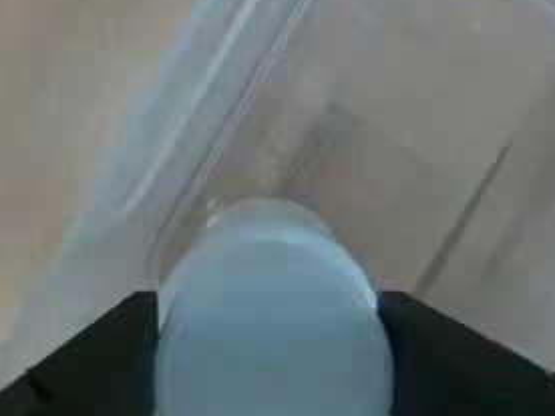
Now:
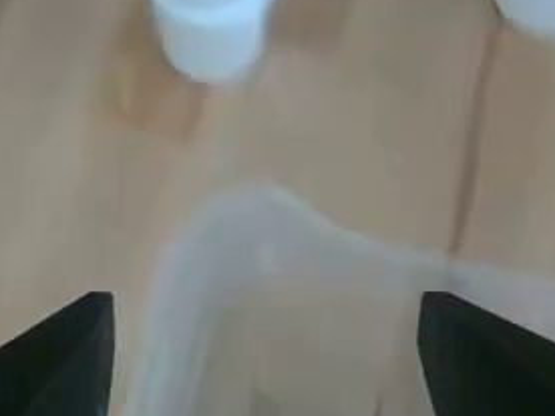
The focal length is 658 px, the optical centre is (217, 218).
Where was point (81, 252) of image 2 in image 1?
out of view
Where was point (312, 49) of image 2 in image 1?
out of view
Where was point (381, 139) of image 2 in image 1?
out of view
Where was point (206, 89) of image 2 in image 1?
out of view
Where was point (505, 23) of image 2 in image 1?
out of view
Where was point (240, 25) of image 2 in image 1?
out of view
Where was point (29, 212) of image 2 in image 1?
out of view
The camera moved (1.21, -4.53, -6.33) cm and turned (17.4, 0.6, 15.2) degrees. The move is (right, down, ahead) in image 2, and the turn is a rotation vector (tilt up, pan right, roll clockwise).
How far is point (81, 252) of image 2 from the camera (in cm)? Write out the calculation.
In image 1: out of view, so can't triangulate
Estimated depth ≈ 23.9 cm
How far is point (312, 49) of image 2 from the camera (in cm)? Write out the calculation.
In image 1: out of view, so can't triangulate
Estimated depth ≈ 25.3 cm
